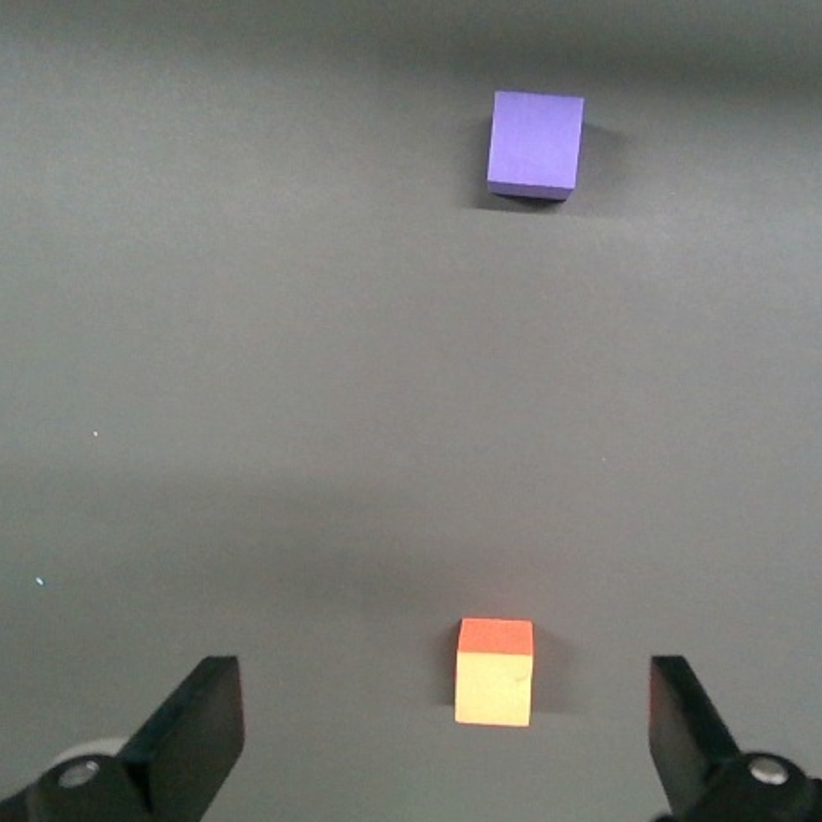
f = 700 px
Operator: How wide must the gripper open to fit around the purple block located at (535, 142) in inches? Use a full sentence.
Robot: The breadth of the purple block located at (535, 142) is about 2.3 in.
Operator: How wide is the orange block located at (495, 648), for grasping purposes in inches? Use a full sentence.
Robot: A gripper closing on the orange block located at (495, 648) needs an opening of about 2.3 in.
Operator: Report the longest visible dimension of the orange block located at (495, 648). Use inches. Use a full sentence.
Robot: Judging from the image, the orange block located at (495, 648) is about 3.3 in long.
Operator: distance from the orange block located at (495, 648) to the purple block located at (535, 142) in inches? Use a full sentence.
Robot: A string stretched from the orange block located at (495, 648) to the purple block located at (535, 142) would measure 15.0 in.
Operator: Let me know the depth of the orange block located at (495, 648). Use inches. Use a full sentence.
Robot: The distance from the camera to the orange block located at (495, 648) is 21.9 in.
